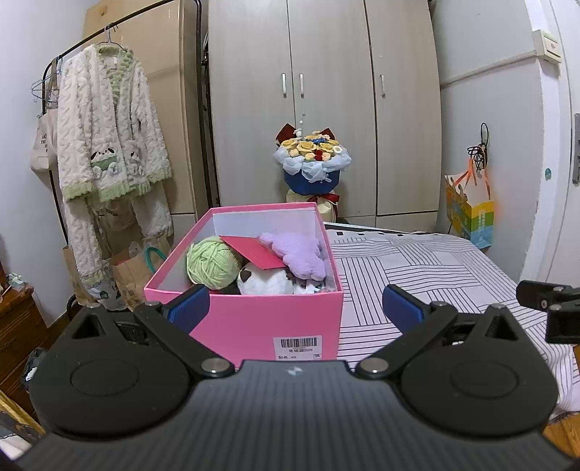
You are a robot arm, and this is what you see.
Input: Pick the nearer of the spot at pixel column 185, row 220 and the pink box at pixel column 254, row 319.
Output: The pink box at pixel column 254, row 319
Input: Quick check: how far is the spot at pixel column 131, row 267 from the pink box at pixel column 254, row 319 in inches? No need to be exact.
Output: About 39 inches
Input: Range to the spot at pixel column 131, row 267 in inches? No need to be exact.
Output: About 39 inches
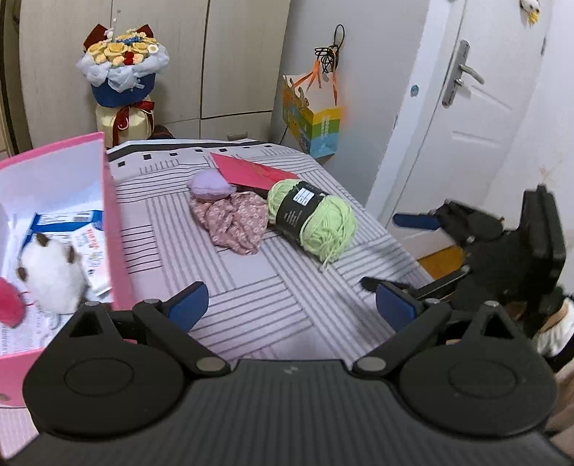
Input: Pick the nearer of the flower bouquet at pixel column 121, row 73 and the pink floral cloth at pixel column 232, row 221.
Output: The pink floral cloth
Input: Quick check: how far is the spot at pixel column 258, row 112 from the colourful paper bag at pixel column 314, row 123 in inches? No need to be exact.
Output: About 19 inches
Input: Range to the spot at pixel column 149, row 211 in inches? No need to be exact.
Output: About 14 inches
